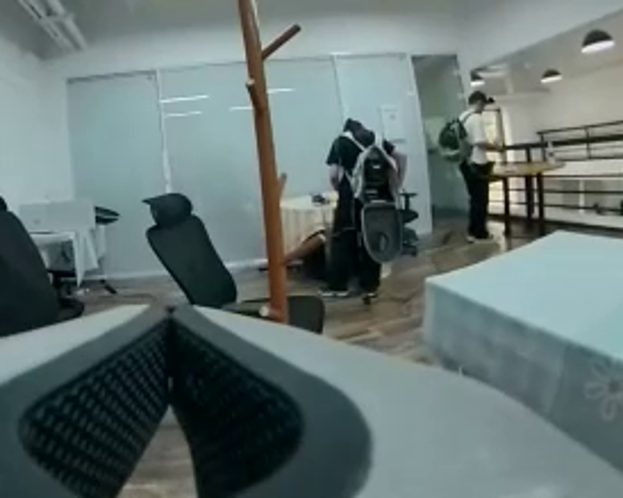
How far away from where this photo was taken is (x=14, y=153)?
2015 mm

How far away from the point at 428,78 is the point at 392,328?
3562mm

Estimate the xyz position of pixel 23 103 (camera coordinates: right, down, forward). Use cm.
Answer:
(-247.1, -115.7, 208.3)

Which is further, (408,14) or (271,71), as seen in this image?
(408,14)

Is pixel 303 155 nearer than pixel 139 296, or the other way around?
pixel 139 296

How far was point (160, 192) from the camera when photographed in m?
3.464

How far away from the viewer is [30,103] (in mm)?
2217

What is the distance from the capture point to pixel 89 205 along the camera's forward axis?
2308 mm

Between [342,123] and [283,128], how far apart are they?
74.1cm

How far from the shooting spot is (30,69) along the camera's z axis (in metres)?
2.145

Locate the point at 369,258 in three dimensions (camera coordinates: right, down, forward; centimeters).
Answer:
(47.4, 7.9, 306.6)

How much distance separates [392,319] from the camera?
8.821 ft

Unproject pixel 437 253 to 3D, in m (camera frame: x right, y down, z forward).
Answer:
(1.349, 0.084, 3.984)

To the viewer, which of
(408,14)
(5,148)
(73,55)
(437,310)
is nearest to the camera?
(437,310)

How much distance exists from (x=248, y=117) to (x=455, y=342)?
3.178m

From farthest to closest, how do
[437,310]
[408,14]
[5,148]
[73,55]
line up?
[408,14], [73,55], [5,148], [437,310]

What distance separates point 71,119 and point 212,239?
6.918 feet

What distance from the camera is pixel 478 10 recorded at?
4.022m

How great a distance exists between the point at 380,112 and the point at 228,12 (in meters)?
2.231

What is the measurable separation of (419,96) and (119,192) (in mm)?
4036

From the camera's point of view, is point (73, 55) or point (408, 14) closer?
point (73, 55)

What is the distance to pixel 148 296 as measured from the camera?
3.092 metres

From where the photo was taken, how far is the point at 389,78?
4.179 m
